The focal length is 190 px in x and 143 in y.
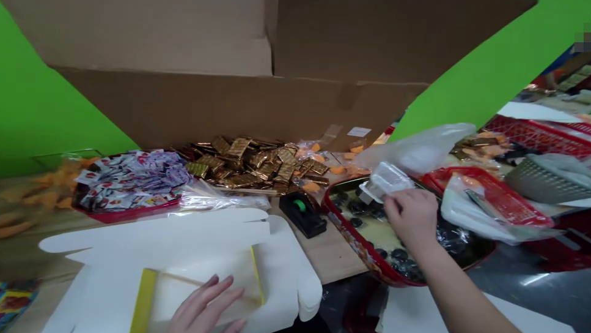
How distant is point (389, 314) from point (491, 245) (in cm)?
32.4

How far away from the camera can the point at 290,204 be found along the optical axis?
1.596 ft

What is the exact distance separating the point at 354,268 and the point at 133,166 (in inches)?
26.91

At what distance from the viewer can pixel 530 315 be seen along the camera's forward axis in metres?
0.42

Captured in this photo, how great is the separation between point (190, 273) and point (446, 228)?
0.63 meters

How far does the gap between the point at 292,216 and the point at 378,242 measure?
0.24m

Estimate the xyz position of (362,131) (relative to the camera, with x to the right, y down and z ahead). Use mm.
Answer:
(231, -153, 696)

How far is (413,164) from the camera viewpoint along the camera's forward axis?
0.56 metres

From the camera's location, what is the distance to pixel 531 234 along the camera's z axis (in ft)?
1.37

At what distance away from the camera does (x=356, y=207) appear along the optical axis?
542 mm

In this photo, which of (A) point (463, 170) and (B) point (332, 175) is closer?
(B) point (332, 175)

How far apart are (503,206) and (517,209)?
34mm

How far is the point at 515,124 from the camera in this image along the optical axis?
97.7cm

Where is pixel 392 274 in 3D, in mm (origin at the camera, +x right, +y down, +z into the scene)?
(192, 283, 341)

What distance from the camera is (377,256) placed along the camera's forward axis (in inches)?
14.48

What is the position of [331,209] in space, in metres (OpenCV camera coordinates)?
(0.096, 0.152, 0.490)

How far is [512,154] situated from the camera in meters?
0.88

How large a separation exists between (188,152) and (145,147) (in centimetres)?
16.6

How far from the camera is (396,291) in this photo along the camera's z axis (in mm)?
417
